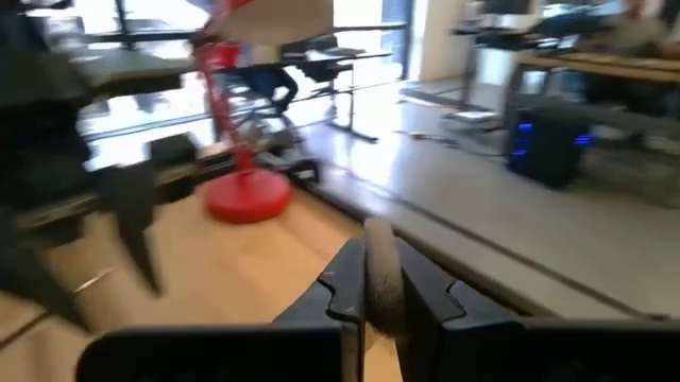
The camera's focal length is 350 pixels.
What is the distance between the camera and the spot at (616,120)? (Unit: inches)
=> 93.3 in
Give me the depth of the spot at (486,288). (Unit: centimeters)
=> 41.7 cm
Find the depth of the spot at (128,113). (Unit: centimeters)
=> 335.6 cm
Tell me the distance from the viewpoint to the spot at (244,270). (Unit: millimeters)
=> 454 mm
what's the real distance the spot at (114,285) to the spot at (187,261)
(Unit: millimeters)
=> 87 mm
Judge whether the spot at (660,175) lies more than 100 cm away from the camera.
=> yes
